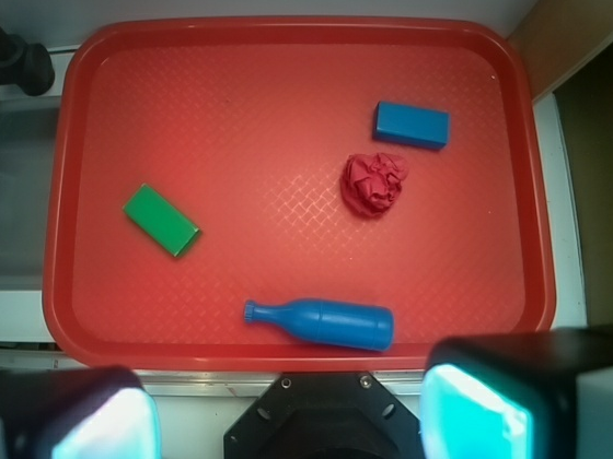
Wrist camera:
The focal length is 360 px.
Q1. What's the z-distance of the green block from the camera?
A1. ~280mm.

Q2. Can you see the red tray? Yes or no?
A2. Yes.

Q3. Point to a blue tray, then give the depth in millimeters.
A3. Not in the image.

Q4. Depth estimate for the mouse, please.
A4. No mouse visible.

